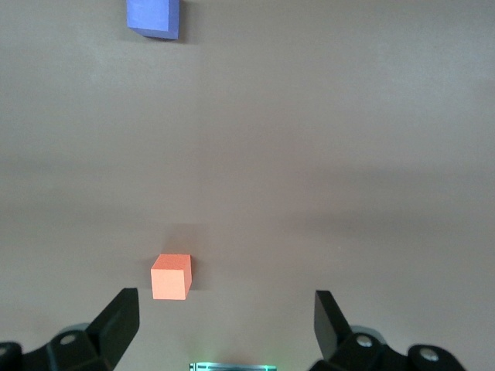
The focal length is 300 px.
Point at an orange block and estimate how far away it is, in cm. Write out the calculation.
Pixel: (171, 276)
Endpoints: (171, 253), (171, 299)
Apparent size = 299 − 253 = 46 px
Actual size ≈ 8.4 cm
Distance from the camera = focal length × actual size ÷ apparent size = 300 × 8.4 ÷ 46 = 54.8 cm
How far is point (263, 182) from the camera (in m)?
0.549
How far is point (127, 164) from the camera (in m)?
0.541
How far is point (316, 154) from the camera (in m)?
0.534
